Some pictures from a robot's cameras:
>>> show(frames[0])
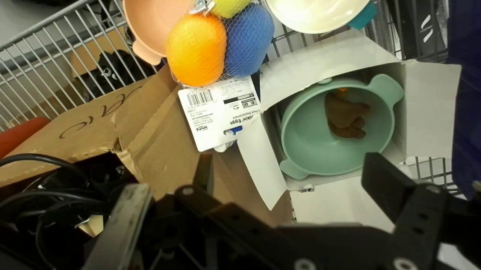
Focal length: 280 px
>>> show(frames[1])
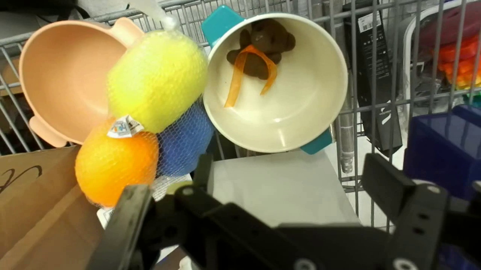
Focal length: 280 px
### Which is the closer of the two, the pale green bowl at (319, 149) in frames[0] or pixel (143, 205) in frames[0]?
Should be pixel (143, 205) in frames[0].

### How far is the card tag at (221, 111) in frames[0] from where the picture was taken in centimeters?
About 34 centimetres from the camera.

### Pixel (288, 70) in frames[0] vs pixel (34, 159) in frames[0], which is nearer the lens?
That's pixel (34, 159) in frames[0].

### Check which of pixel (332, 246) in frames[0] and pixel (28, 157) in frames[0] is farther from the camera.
That's pixel (28, 157) in frames[0].

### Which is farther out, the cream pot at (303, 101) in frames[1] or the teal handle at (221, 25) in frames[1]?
Looks like the cream pot.

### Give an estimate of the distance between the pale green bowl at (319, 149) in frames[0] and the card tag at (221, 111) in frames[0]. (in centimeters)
Around 13 centimetres.

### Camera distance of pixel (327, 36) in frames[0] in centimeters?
Pixel (327, 36) in frames[0] sits about 39 centimetres away.

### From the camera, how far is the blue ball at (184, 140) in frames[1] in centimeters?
The camera is 24 centimetres from the blue ball at (184, 140) in frames[1].

